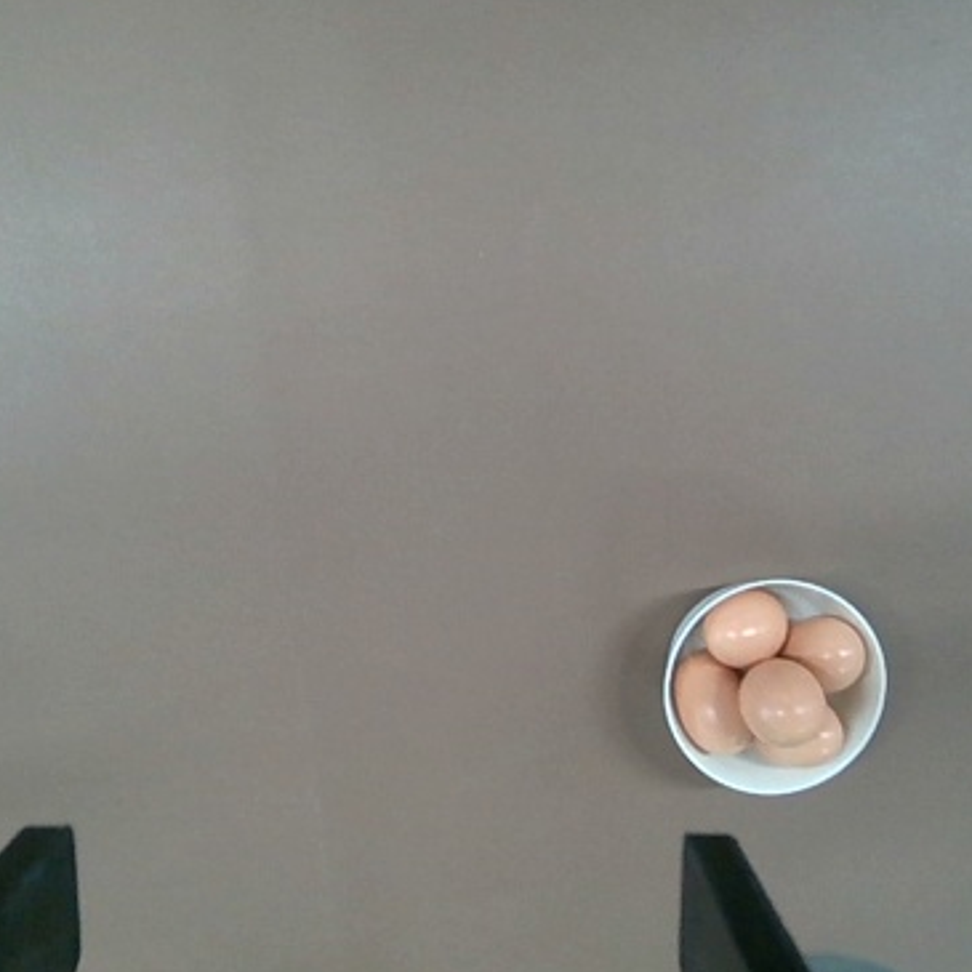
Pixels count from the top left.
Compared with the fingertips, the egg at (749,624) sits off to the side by 167 mm right.
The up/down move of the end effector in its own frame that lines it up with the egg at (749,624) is 58 mm down.
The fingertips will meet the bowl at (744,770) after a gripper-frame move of 168 mm right, 140 mm down and 371 mm forward.
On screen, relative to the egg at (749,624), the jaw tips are lower.
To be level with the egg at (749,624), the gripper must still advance 367 mm.
